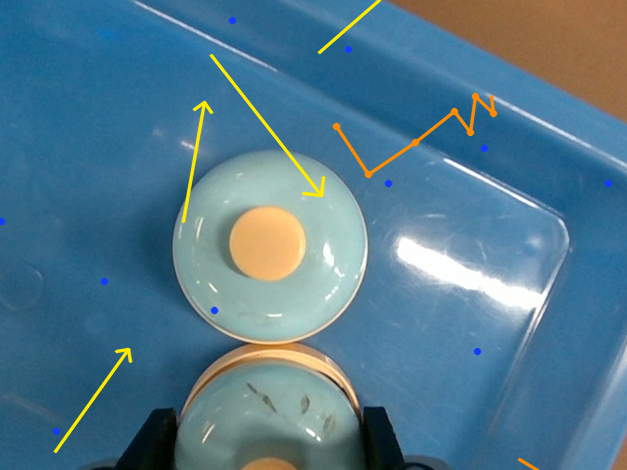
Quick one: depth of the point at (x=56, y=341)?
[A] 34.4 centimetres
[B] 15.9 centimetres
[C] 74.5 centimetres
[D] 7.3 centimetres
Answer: [B]
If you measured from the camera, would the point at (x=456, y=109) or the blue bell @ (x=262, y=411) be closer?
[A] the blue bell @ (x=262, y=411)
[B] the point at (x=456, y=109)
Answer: [A]
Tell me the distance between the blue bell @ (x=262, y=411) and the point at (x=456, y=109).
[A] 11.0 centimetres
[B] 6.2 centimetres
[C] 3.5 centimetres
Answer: [A]
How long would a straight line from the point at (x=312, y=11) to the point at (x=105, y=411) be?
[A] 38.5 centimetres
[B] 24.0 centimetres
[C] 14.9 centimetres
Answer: [C]
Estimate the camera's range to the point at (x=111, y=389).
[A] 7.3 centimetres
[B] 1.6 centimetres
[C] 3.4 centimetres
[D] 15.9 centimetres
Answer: [D]
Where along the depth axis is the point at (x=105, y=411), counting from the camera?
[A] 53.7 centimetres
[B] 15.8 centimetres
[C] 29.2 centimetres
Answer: [B]
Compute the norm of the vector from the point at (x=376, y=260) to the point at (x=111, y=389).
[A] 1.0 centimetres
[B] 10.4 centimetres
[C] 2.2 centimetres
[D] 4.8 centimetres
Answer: [B]
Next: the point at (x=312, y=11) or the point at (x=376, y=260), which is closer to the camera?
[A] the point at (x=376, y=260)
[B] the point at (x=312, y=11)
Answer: [B]
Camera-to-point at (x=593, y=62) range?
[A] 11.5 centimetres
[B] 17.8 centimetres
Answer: [B]
